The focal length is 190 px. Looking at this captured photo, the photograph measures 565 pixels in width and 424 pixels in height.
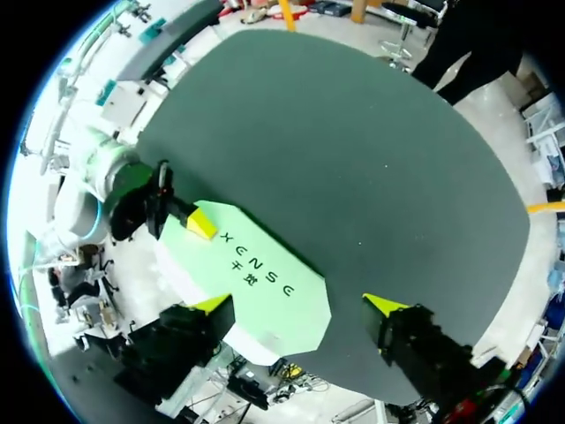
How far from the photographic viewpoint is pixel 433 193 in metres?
0.271

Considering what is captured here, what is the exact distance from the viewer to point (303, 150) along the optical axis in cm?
31.4

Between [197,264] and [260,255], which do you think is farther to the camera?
[260,255]

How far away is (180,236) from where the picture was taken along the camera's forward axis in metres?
0.209

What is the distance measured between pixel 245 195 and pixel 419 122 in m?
0.387

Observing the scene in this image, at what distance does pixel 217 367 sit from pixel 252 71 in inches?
57.02

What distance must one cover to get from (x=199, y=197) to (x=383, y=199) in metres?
0.363

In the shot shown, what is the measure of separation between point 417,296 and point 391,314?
0.291 metres

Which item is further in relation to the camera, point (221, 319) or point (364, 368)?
point (364, 368)

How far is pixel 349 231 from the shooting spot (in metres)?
0.301

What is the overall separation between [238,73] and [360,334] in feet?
2.179

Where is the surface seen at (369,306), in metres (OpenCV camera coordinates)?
(0.042, 0.045, 0.092)

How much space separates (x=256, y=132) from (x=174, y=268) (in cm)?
28.9

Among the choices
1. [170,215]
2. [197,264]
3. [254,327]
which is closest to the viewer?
[254,327]

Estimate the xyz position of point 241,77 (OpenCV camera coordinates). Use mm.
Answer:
(-136, -377, 341)

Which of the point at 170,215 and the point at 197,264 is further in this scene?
the point at 170,215

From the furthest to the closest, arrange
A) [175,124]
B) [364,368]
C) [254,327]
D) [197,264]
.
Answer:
[175,124], [364,368], [197,264], [254,327]

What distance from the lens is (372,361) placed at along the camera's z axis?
0.947 ft

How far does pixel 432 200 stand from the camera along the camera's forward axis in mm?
272

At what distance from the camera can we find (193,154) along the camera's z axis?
359 mm

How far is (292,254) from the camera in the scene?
31.7 centimetres

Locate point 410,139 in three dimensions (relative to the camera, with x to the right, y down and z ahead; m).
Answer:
(0.222, -0.168, 0.278)

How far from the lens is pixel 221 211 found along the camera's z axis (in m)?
0.284
